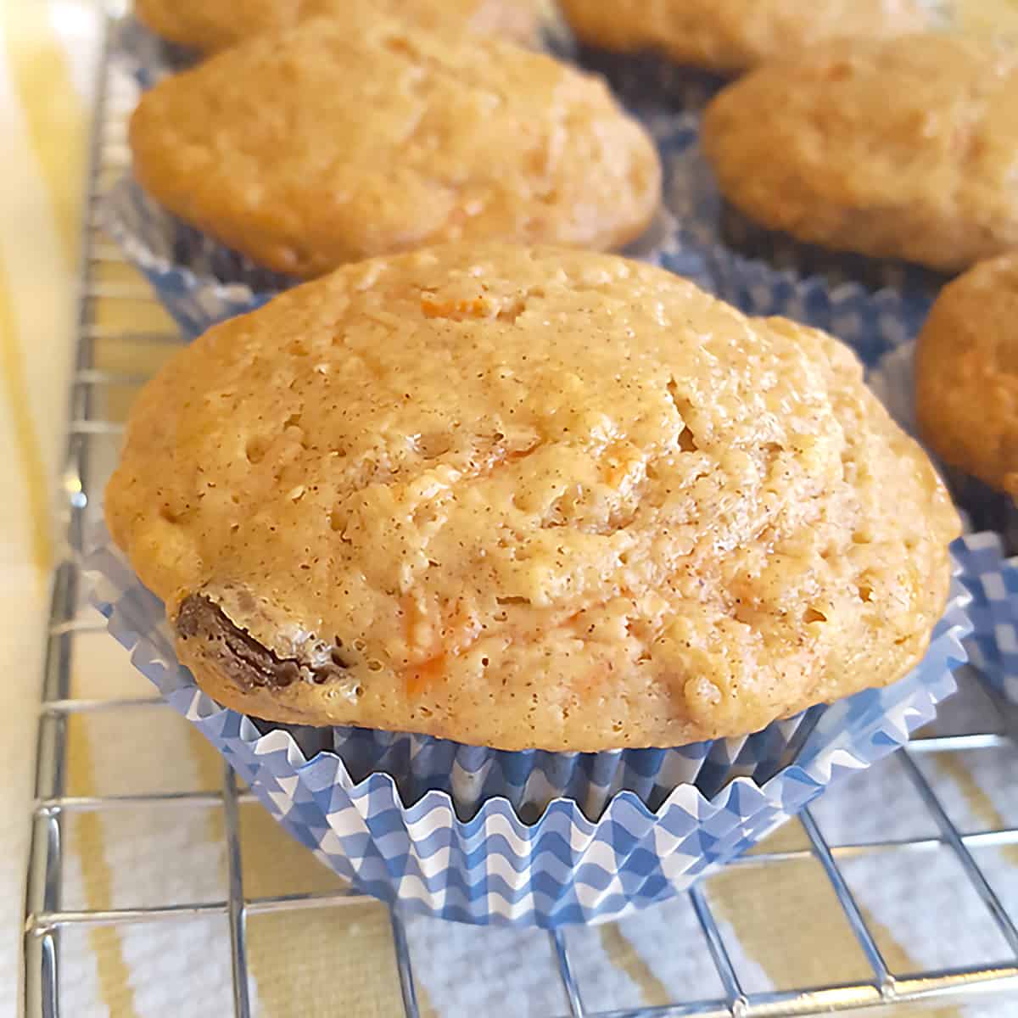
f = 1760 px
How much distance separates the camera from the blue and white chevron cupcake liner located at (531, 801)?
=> Close to 5.9 in.
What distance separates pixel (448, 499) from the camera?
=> Roughly 5.5 in from the viewpoint.
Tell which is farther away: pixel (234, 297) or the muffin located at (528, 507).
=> Pixel (234, 297) is further away.
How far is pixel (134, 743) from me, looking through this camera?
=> Maybe 6.6 in.
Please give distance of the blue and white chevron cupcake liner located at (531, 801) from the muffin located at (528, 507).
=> Approximately 1.1 in.
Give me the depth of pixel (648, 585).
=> Roughly 5.5 in.
